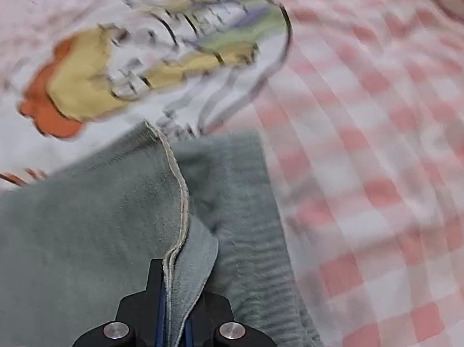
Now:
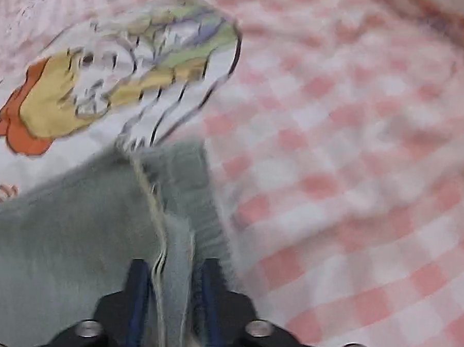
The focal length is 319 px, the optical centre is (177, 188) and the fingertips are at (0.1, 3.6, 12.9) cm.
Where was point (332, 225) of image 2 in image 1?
[394, 234]
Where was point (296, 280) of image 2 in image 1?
[356, 290]
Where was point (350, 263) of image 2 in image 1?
[410, 275]
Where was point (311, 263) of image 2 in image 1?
[373, 273]
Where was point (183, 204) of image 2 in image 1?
[241, 199]
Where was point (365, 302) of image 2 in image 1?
[421, 316]
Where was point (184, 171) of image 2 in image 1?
[243, 165]
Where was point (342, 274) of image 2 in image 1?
[403, 286]
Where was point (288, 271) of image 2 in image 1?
[349, 279]
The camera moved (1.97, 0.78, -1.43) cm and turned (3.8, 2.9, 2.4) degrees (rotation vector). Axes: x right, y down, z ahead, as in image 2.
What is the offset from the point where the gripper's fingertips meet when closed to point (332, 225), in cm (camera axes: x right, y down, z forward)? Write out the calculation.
Same point in image 1: (394, 234)
Lens distortion: too large to triangulate
Depth ≈ 13.4 cm
Right of the camera ≈ 7.1 cm
Down from the camera ≈ 1.7 cm
Offset = (right, down, depth) - fingertips = (7.1, 1.7, 13.4) - (0.1, 3.6, 12.9) = (7.0, -1.9, 0.5) cm
Is that point where the fingertips would close? no
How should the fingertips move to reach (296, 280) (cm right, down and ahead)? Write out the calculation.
Same point in image 1: (356, 290)
Lens distortion: too large to triangulate
Depth ≈ 13.0 cm
Right of the camera ≈ 5.3 cm
Down from the camera ≈ 4.1 cm
Offset = (right, down, depth) - fingertips = (5.3, 4.1, 13.0) - (0.1, 3.6, 12.9) = (5.2, 0.5, 0.1) cm
Is that point where the fingertips would close? no
